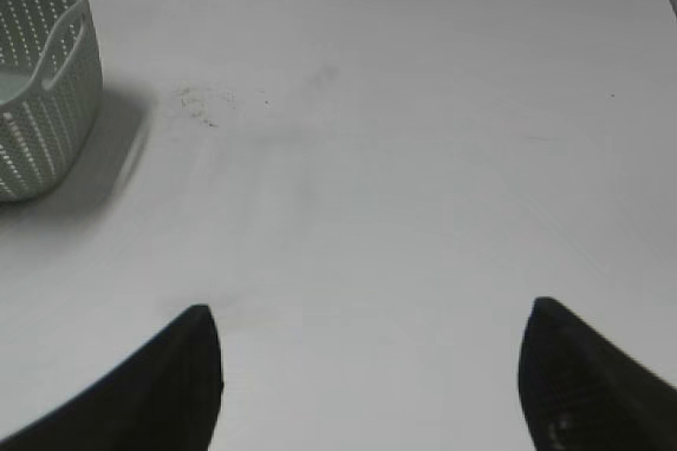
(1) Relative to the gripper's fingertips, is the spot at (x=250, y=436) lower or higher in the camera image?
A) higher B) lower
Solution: B
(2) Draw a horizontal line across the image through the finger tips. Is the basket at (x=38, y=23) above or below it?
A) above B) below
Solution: A
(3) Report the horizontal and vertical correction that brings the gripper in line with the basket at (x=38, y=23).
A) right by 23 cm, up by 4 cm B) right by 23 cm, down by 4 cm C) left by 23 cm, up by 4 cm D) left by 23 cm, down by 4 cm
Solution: C
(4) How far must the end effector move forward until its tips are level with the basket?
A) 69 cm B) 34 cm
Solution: B
